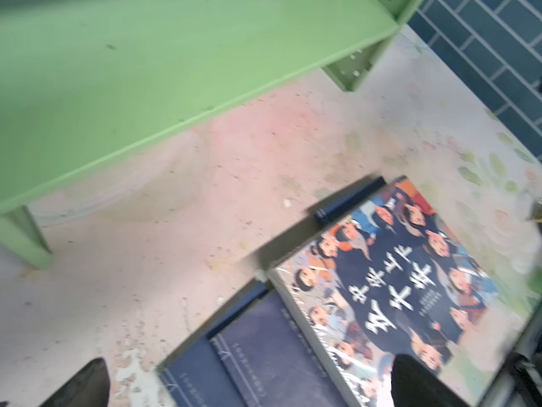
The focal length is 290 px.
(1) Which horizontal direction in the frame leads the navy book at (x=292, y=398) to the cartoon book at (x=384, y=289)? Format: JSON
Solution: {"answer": "right"}
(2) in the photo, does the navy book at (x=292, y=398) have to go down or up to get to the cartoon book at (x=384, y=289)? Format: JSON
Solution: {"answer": "up"}
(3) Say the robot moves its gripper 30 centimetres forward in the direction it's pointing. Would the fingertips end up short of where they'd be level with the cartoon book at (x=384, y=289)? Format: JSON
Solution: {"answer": false}
